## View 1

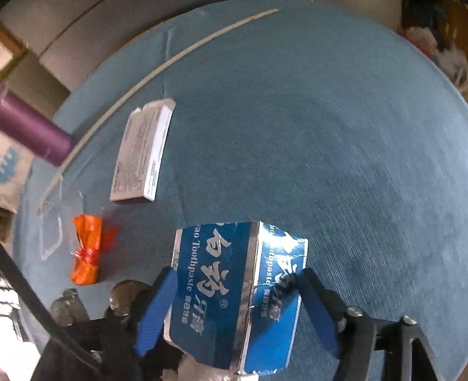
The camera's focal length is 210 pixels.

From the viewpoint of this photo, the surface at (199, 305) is 0.095 m away.
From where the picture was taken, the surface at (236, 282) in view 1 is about 0.090 m away.
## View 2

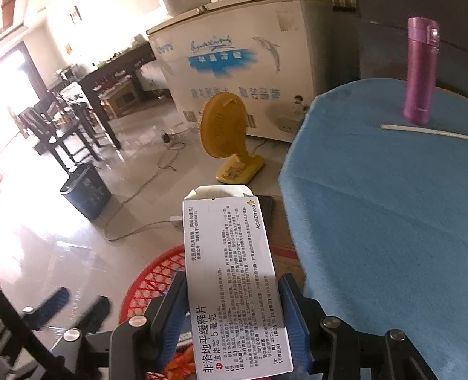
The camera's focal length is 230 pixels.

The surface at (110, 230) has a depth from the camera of 1.243 m.
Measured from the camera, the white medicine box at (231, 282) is 0.110 m away.
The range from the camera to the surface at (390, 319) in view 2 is 0.154 m.
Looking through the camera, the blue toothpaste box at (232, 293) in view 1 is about 0.089 m away.
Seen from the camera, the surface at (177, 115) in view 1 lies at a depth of 0.211 m.
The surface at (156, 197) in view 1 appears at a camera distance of 0.179 m.
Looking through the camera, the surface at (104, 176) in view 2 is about 1.727 m away.
